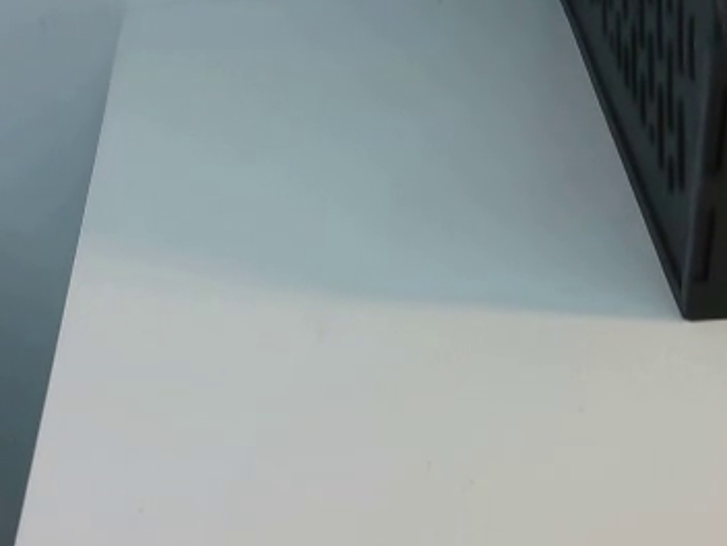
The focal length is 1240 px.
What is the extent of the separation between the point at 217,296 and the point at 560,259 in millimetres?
116

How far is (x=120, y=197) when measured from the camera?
1.558 ft

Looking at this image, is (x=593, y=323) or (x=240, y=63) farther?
(x=240, y=63)

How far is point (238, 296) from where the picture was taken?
419 mm

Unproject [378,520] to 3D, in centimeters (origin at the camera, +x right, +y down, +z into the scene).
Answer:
(0.4, 6.7, 33.3)

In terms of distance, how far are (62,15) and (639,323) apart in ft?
1.139

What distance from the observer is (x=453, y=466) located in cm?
34.8

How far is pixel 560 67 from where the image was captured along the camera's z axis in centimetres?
52.9

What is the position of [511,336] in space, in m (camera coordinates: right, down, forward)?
(0.046, 0.020, 0.392)

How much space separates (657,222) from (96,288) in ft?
0.630

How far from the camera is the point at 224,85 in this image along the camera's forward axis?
53.7cm

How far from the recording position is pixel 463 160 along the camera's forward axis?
18.82 inches

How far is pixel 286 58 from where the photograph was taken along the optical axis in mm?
553

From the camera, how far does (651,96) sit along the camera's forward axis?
421 millimetres

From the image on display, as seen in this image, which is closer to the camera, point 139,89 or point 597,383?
point 597,383

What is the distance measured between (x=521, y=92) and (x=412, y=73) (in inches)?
1.91

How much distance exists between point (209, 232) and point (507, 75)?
0.500 ft

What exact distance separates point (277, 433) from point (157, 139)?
0.610 ft

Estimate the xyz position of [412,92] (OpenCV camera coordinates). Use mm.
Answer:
(20, -75, 522)

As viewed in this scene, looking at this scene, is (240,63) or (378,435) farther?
(240,63)

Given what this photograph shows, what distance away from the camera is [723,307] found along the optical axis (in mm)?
391
